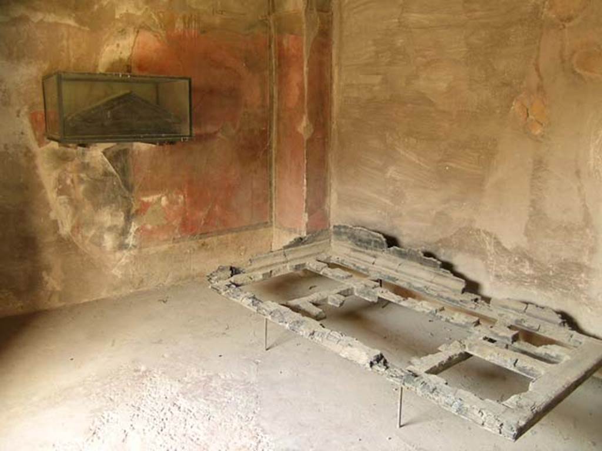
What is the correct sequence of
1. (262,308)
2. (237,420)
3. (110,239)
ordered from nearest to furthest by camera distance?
(237,420) → (262,308) → (110,239)

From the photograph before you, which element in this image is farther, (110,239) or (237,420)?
(110,239)

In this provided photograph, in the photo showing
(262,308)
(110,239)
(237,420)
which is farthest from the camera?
(110,239)

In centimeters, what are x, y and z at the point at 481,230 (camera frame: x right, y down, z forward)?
(101, 3, 294)

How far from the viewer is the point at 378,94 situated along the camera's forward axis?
339 centimetres

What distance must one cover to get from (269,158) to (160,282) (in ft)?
3.92

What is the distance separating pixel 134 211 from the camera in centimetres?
336

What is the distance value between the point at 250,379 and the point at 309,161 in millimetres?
1733

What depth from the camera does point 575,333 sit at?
7.72ft

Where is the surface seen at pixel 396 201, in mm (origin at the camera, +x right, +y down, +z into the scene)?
(611, -152, 3377)

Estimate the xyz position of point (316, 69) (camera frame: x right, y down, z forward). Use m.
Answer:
(0.11, -1.07, 3.60)

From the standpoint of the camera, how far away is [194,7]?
3367 mm

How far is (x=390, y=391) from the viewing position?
7.74 feet

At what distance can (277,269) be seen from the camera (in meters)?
3.10

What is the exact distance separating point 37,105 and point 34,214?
610 mm

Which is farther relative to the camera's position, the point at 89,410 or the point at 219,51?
the point at 219,51

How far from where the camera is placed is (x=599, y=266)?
97.6 inches

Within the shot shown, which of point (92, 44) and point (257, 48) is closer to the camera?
point (92, 44)

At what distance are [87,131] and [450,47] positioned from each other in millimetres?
2070

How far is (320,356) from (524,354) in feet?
3.15

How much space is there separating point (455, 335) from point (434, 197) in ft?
2.67

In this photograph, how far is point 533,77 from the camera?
2625mm

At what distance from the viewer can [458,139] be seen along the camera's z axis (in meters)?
2.99
